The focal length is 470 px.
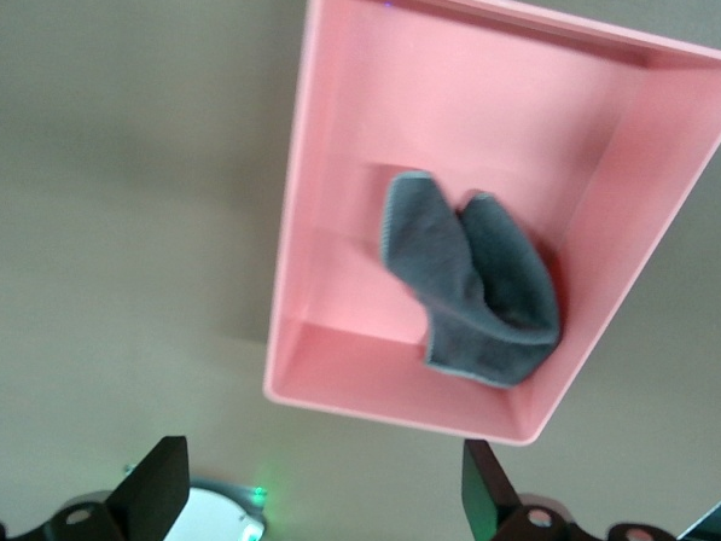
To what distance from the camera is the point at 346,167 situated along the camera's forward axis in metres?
0.39

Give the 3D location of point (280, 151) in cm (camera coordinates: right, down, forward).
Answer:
(-6.6, -9.8, 38.9)

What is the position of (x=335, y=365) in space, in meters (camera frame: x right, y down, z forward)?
(-0.024, 0.091, 0.446)

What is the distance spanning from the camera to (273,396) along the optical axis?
40.0 centimetres

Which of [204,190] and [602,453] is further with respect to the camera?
[602,453]

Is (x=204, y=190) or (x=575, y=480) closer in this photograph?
(x=204, y=190)

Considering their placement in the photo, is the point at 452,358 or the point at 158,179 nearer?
the point at 158,179

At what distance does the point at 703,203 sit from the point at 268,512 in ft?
2.15

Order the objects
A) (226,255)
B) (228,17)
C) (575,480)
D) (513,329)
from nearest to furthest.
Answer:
(228,17) < (513,329) < (226,255) < (575,480)

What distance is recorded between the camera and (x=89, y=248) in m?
0.45

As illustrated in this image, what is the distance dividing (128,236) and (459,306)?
0.31 metres

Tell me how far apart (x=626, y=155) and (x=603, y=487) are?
1.497 feet

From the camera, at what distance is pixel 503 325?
1.252ft

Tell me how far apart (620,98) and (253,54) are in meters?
0.28

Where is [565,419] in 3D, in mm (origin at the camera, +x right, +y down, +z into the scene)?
(237, 172, 531)

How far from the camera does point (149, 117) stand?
380 millimetres

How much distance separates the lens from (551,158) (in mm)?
378

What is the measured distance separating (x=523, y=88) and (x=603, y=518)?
0.59 metres

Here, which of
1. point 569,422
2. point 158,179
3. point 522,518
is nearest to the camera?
point 522,518

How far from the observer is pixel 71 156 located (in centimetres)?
40.2

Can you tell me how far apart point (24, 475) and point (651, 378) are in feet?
2.73

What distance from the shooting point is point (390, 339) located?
48.8cm

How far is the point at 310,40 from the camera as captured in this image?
0.838 feet
